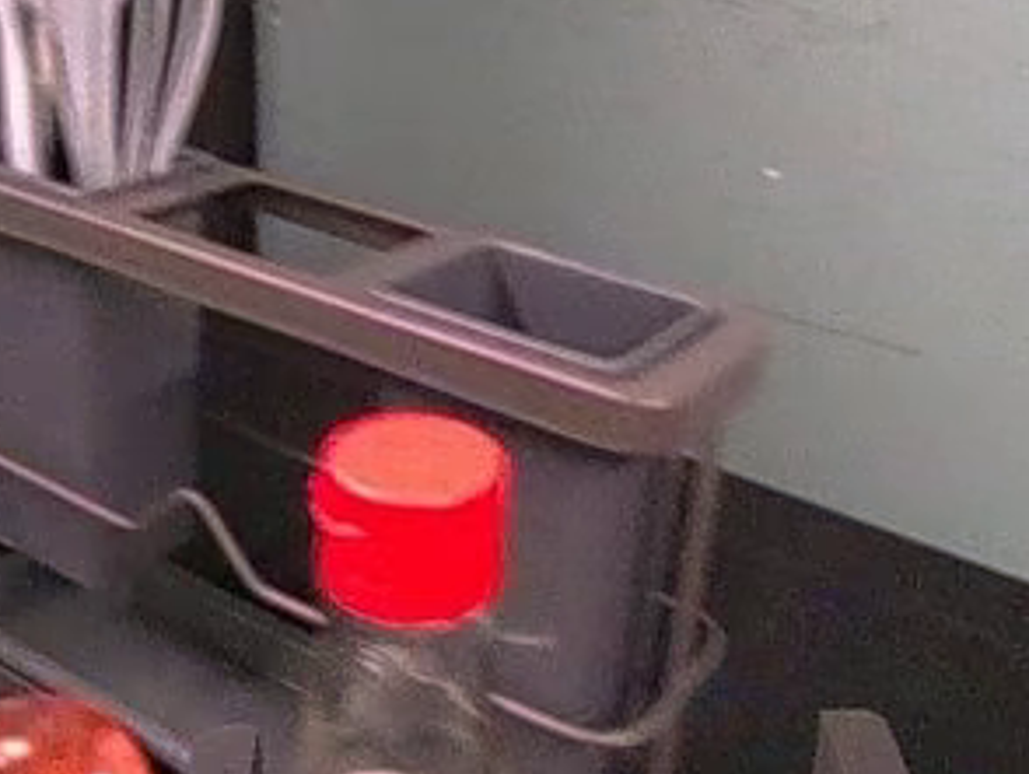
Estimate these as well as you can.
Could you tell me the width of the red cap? 29 millimetres
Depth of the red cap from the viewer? 206 millimetres
